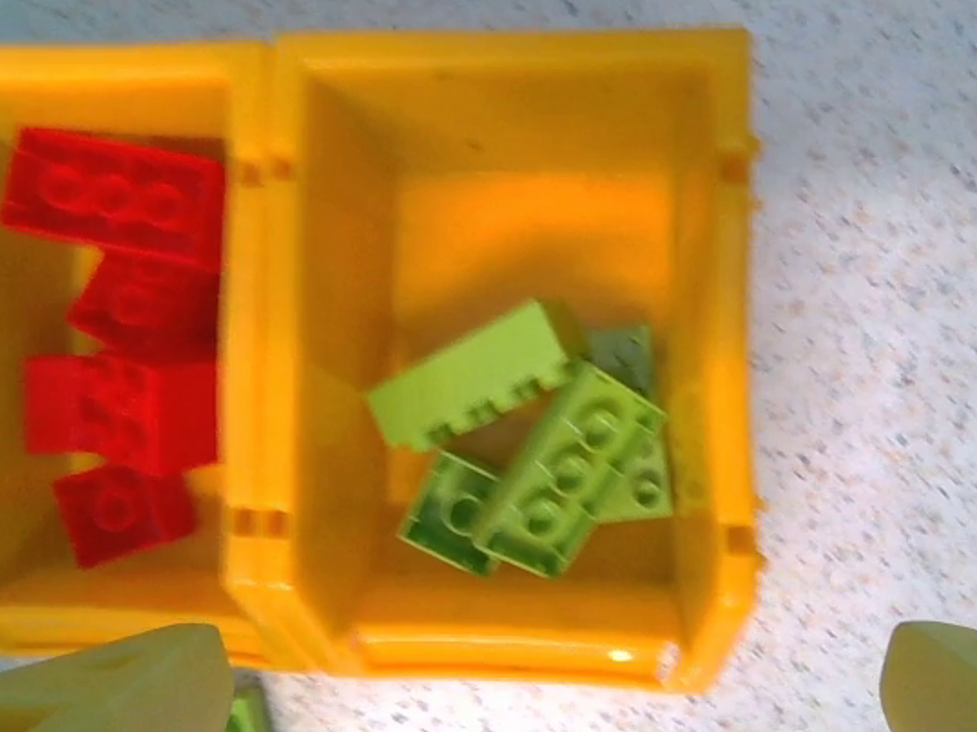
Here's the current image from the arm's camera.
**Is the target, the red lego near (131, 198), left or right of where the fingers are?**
In this image, the red lego near (131, 198) sits on the gripper's left.

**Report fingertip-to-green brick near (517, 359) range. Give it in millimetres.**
Straight-line range from the fingertips to the green brick near (517, 359): 119 millimeters.

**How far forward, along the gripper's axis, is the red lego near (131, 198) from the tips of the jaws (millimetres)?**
In the gripper's forward direction, the gap from the tips to the red lego near (131, 198) measures 149 millimeters.

